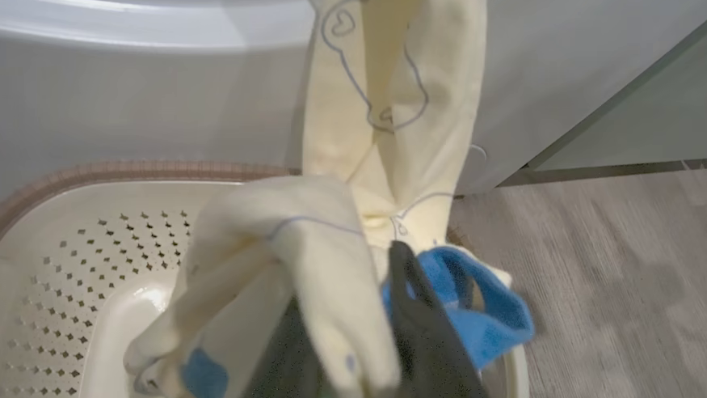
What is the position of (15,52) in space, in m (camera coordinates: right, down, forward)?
(-0.141, -0.061, 0.161)

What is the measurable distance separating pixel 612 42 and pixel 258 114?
21.4 cm

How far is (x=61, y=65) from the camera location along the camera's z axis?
0.171 metres

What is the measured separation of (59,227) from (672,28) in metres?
0.400

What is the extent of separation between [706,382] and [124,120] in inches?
25.76

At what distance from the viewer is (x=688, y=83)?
0.293 metres

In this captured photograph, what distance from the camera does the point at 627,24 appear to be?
0.701 feet

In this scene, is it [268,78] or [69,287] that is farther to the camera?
[69,287]

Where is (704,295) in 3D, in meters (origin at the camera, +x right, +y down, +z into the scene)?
(0.478, 0.132, 0.511)

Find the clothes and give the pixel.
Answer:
[388, 74]

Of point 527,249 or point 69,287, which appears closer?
point 69,287

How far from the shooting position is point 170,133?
0.741ft

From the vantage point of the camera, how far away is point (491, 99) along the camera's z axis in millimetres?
261

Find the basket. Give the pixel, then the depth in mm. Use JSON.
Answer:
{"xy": [54, 316], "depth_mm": 289}

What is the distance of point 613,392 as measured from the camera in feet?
1.375

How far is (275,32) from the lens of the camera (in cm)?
18.8

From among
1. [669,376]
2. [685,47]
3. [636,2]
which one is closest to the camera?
[636,2]

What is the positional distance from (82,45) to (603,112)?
34.8 centimetres

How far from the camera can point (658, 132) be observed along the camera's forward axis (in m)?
0.385
